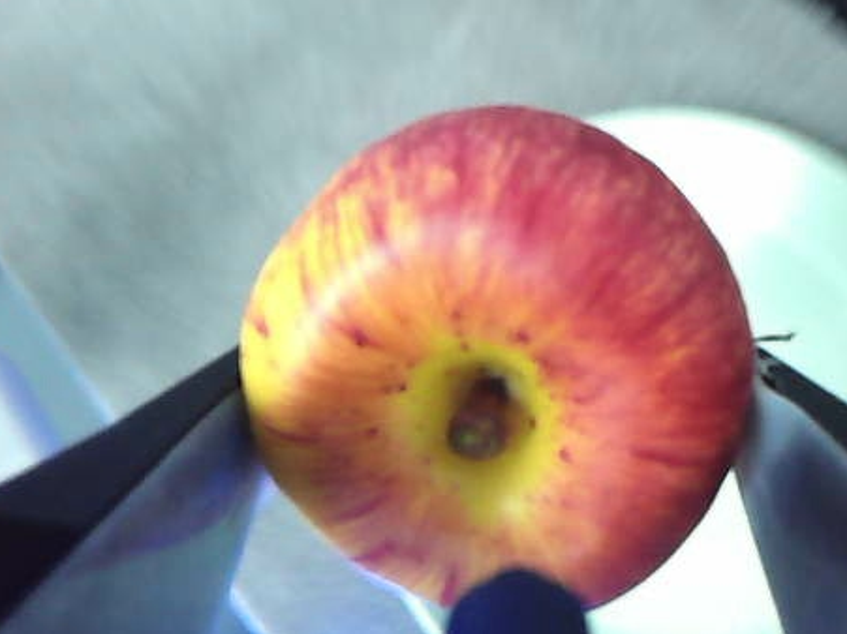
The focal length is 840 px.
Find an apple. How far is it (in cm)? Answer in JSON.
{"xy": [496, 344], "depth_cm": 10.9}
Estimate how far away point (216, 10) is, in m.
0.403
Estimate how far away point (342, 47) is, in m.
0.378
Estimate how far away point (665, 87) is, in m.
0.331
